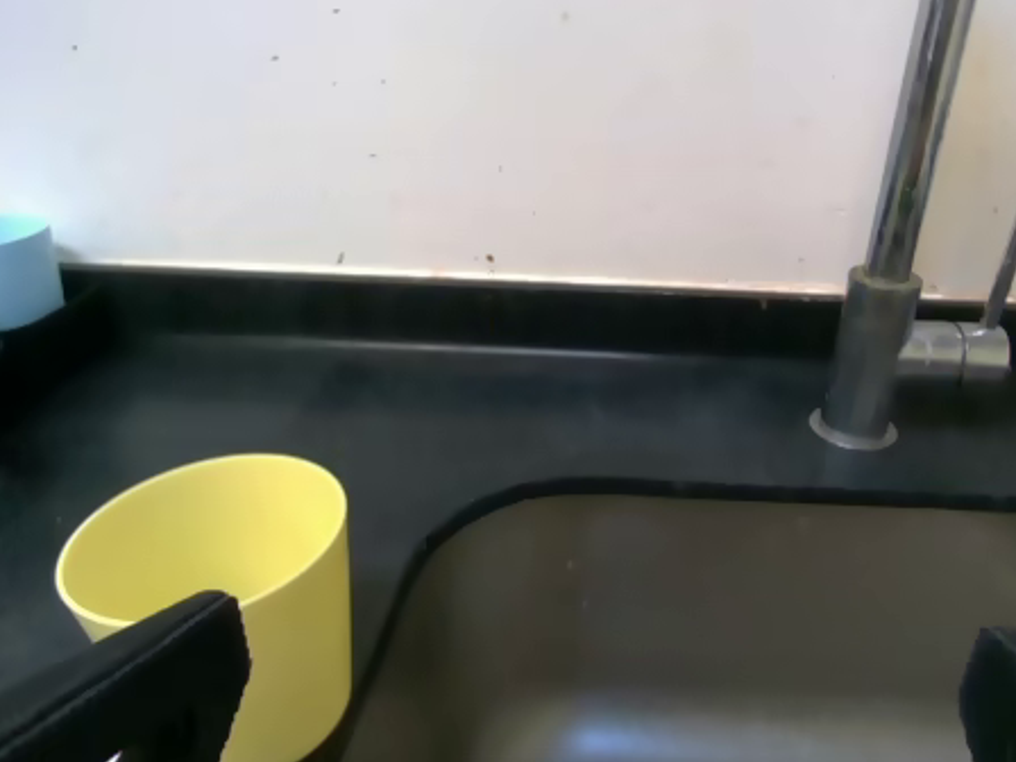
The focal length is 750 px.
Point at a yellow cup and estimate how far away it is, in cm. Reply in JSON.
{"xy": [227, 527], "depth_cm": 25.7}
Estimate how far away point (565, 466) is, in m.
0.386
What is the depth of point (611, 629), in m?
0.338
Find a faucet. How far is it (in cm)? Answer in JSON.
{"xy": [892, 345], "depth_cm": 37.8}
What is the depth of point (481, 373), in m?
0.467
